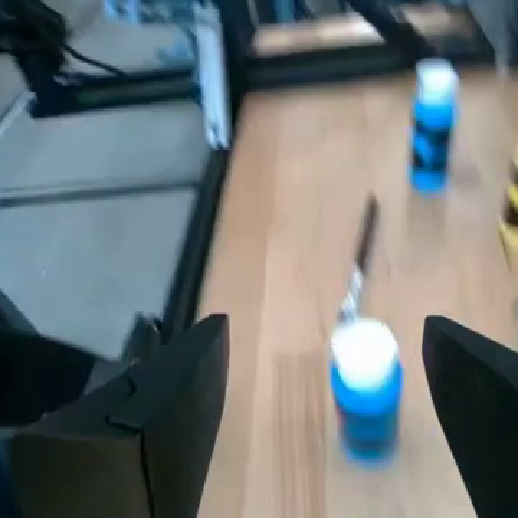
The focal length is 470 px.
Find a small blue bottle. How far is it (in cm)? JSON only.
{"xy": [438, 79], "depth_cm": 34.8}
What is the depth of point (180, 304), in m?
0.359
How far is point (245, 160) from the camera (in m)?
0.484
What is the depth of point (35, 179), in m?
2.031
